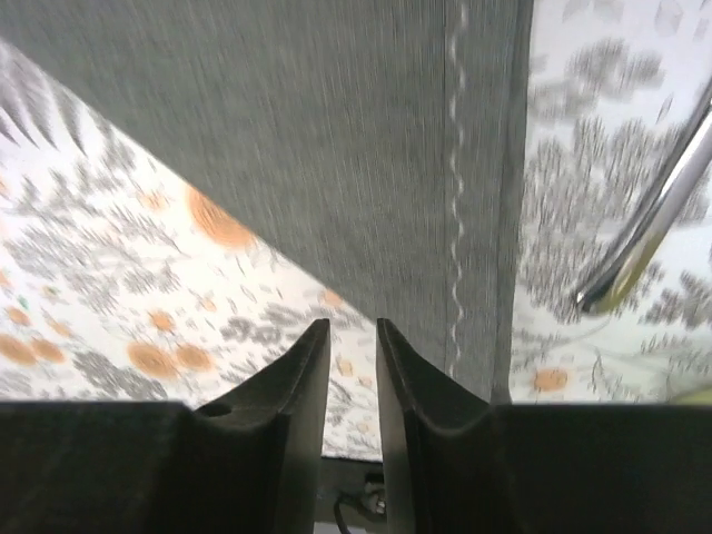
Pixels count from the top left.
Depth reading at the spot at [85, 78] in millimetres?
207 mm
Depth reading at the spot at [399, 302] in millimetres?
244 mm
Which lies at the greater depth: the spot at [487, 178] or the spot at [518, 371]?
the spot at [518, 371]
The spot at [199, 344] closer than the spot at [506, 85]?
no
